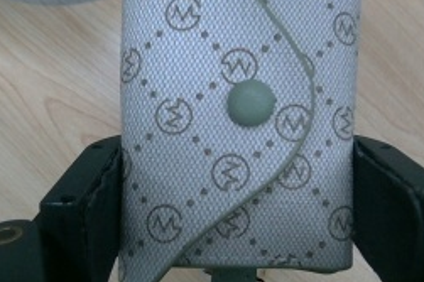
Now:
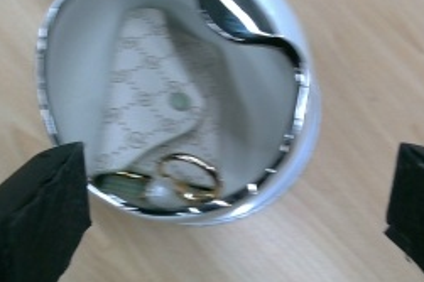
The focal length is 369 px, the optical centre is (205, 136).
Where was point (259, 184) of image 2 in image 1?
moved
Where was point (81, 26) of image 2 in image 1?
out of view
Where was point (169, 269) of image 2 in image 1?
[46, 52]
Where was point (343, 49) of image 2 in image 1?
out of view
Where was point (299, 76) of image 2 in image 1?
moved
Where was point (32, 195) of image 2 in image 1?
on the gripper
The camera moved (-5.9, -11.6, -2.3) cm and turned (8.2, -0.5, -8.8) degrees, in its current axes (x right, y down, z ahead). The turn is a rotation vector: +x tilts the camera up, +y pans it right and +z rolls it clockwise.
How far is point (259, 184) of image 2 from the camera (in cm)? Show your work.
In image 1: it moved, so can't triangulate
Estimated depth ≈ 16.2 cm
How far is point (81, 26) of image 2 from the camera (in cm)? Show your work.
In image 1: out of view, so can't triangulate
Estimated depth ≈ 18.5 cm
